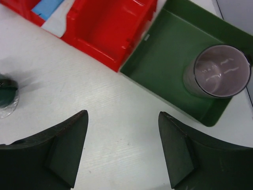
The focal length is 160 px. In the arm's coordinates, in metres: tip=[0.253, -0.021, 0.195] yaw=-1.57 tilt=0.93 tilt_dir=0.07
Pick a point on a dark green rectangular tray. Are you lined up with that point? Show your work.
Dark green rectangular tray: at (174, 67)
Spot straight below the gripper: (132, 107)
Gap right in the image: about 0.090 m
Gap up in the image: about 0.089 m
Image right, in the arm's axes = (cos(yaw), sin(yaw)) = (cos(-1.57), sin(-1.57)) = (0.001, -1.000)
Image up, in the arm's axes = (-sin(yaw), cos(yaw)) = (1.000, 0.001)
Move = gap right * image right + gap up * image up = 0.090 * (0.001, -1.000) + 0.089 * (1.000, 0.001) = (0.089, -0.090) m
New position = tip + move = (0.253, -0.021) + (0.089, -0.090) = (0.342, -0.111) m
Length of the move = sqrt(0.089^2 + (-0.090)^2) = 0.127 m
Lined up (within 0.02 m)? 0.127 >= 0.02, so no
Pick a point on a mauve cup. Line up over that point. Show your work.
Mauve cup: at (219, 71)
Spot straight below the gripper: (132, 107)
Gap right in the image: about 0.179 m
Gap up in the image: about 0.076 m
Image right, in the arm's axes = (cos(yaw), sin(yaw)) = (cos(-1.57), sin(-1.57)) = (0.001, -1.000)
Image up, in the arm's axes = (-sin(yaw), cos(yaw)) = (1.000, 0.001)
Move = gap right * image right + gap up * image up = 0.179 * (0.001, -1.000) + 0.076 * (1.000, 0.001) = (0.076, -0.179) m
New position = tip + move = (0.253, -0.021) + (0.076, -0.179) = (0.329, -0.200) m
Length of the move = sqrt(0.076^2 + (-0.179)^2) = 0.194 m
Lined up already (within 0.02 m)? 0.194 >= 0.02, so no
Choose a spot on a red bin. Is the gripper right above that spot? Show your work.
Red bin: at (107, 27)
Spot straight below the gripper: (132, 107)
Gap right in the image: about -0.059 m
Gap up in the image: about 0.183 m
Image right, in the arm's axes = (cos(yaw), sin(yaw)) = (cos(-1.57), sin(-1.57)) = (0.001, -1.000)
Image up, in the arm's axes = (-sin(yaw), cos(yaw)) = (1.000, 0.001)
Move = gap right * image right + gap up * image up = -0.059 * (0.001, -1.000) + 0.183 * (1.000, 0.001) = (0.183, 0.059) m
New position = tip + move = (0.253, -0.021) + (0.183, 0.059) = (0.436, 0.038) m
Length of the move = sqrt(0.183^2 + 0.059^2) = 0.192 m
Lined up (within 0.02 m)? 0.192 >= 0.02, so no
